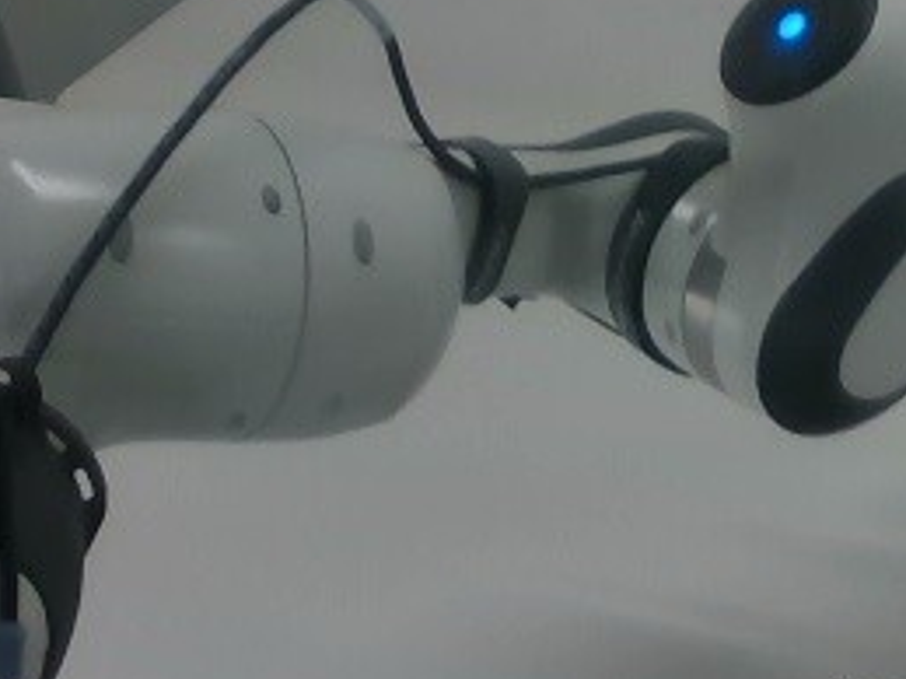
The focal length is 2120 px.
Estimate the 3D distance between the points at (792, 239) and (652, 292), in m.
0.076
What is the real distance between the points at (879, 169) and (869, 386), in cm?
8.4
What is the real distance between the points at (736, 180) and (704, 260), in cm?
3.6
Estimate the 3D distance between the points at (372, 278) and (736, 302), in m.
0.194
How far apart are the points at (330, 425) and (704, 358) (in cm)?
19.9
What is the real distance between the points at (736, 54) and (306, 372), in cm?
24.0
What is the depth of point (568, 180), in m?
0.866
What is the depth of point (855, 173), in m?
0.798
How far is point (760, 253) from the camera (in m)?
0.805
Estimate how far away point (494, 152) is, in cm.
84.4
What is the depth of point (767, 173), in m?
0.801
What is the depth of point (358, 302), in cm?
66.4
